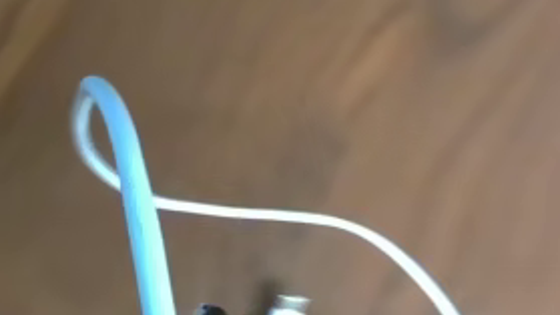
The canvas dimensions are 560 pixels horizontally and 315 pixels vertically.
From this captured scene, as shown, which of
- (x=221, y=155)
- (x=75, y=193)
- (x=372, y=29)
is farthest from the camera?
(x=372, y=29)

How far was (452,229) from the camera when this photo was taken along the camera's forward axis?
1.191 feet

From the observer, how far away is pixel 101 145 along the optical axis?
336mm

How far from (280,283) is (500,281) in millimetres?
116

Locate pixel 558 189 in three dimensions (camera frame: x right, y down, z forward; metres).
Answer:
(0.149, 0.017, 0.384)

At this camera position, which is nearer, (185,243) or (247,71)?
(185,243)

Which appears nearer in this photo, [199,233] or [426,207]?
[199,233]

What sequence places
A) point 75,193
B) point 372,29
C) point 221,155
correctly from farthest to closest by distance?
point 372,29
point 221,155
point 75,193

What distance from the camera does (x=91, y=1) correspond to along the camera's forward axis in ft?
1.183

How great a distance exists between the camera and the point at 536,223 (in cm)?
37.5

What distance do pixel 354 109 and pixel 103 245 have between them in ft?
0.513

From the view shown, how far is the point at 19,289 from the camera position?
0.999 ft

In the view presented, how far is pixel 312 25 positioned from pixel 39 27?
0.513ft

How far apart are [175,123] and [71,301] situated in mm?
108

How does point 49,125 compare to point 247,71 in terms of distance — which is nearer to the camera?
point 49,125

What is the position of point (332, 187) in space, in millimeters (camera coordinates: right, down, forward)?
(26, 16, 356)

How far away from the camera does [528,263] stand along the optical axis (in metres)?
0.366

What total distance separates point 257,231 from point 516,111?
16.6 cm

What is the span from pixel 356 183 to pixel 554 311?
0.119 metres

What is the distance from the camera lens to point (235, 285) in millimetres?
329

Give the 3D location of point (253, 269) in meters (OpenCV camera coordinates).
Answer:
(-0.014, 0.057, 0.333)

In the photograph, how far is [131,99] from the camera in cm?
34.7

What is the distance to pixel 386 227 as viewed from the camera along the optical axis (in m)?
0.355
